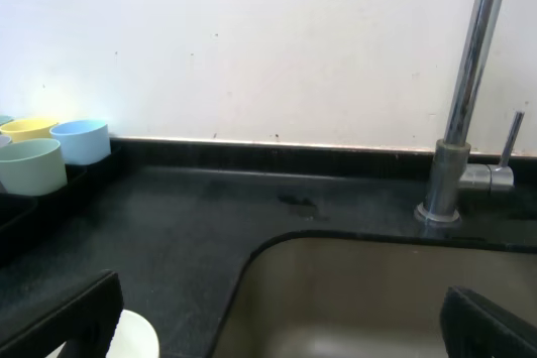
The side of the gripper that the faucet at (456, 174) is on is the right.
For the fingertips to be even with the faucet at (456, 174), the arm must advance 10.8 inches.
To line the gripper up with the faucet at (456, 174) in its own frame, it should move 7.8 inches right and 4.0 inches down.
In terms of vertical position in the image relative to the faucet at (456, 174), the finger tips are further down.
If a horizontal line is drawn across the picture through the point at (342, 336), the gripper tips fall above it.
